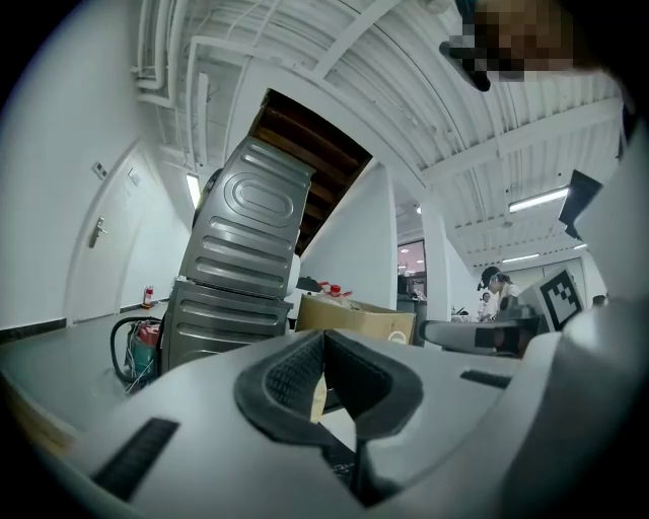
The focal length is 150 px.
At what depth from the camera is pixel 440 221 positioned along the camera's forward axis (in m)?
1.681

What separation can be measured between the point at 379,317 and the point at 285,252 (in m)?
0.543

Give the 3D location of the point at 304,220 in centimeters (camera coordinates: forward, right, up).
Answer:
(208.6, -27.1, 51.8)

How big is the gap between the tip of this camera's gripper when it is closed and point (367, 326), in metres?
0.581

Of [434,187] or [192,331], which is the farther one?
[434,187]

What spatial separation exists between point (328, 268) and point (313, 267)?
0.386m

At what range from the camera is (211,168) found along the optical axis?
1.801 meters

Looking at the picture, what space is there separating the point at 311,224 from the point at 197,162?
189.6 centimetres

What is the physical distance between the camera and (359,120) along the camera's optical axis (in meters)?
1.048

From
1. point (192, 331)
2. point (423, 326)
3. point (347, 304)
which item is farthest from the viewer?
point (347, 304)

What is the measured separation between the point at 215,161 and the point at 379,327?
8.736 feet

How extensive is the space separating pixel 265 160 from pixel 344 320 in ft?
3.036

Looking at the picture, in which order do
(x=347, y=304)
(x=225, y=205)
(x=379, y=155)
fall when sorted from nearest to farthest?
(x=225, y=205) → (x=347, y=304) → (x=379, y=155)

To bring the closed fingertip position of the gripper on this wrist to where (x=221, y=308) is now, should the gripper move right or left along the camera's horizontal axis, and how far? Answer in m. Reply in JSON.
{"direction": "left", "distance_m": 0.419}

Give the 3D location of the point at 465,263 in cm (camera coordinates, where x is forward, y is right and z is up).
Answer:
(407.4, 477.6, -18.6)

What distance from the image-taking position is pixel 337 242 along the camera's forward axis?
1923 mm

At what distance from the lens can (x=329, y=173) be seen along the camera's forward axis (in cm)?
159.9

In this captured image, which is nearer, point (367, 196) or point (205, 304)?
point (205, 304)

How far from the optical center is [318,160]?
1.526m

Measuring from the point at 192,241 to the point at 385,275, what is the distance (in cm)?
127.3

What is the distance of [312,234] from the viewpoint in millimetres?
2192

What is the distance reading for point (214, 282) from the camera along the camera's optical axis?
533 millimetres

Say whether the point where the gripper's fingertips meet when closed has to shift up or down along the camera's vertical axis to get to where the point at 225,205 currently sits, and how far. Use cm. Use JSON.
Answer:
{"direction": "up", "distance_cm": 28.7}

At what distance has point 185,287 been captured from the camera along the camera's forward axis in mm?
463

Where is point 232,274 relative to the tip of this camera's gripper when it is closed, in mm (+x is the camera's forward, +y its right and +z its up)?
(470, -388, -16)

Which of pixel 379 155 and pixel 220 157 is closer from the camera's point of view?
pixel 379 155

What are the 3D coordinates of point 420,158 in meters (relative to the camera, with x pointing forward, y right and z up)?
(1.532, 1.201, 1.240)
